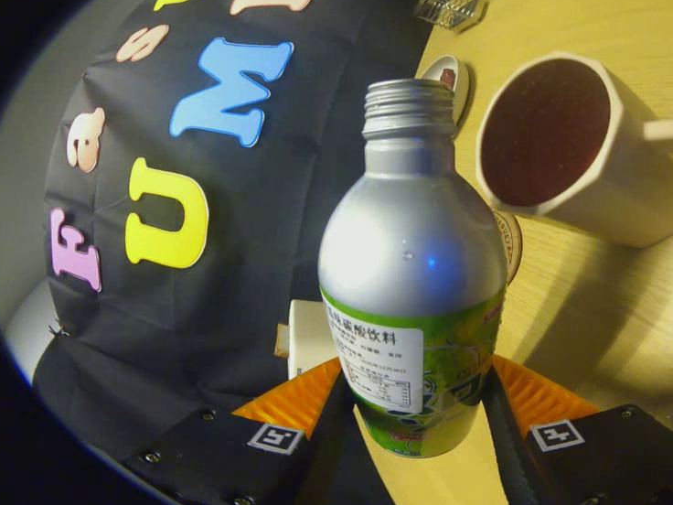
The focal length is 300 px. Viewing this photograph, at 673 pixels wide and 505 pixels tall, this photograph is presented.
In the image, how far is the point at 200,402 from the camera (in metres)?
0.752

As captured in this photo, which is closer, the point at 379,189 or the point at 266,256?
the point at 379,189

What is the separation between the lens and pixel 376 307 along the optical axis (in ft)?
0.259

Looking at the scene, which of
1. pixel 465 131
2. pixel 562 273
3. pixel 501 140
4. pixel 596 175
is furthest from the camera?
pixel 465 131

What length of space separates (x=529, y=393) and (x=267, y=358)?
2.761ft

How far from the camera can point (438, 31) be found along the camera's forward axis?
1.715 feet

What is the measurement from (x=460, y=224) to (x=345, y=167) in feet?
2.192

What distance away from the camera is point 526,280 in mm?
196

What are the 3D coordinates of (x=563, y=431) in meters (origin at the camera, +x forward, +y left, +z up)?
(0.053, -0.060, -0.063)

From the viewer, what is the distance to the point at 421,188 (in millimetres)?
78

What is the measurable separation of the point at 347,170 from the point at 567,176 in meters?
0.626

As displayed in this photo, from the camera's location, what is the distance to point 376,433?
12.6 centimetres

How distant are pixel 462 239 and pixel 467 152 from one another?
32.0cm

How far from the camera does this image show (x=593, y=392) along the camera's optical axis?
112mm

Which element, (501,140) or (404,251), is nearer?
(404,251)

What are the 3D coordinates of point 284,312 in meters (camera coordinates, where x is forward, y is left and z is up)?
(0.792, 0.145, -0.182)

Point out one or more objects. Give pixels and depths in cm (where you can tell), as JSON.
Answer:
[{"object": "bottle", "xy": [412, 265], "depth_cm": 7.4}, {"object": "small round dish", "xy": [454, 79], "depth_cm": 34.9}, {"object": "round coaster", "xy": [512, 244]}, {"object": "cup", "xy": [583, 146]}]

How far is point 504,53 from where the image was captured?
0.268m
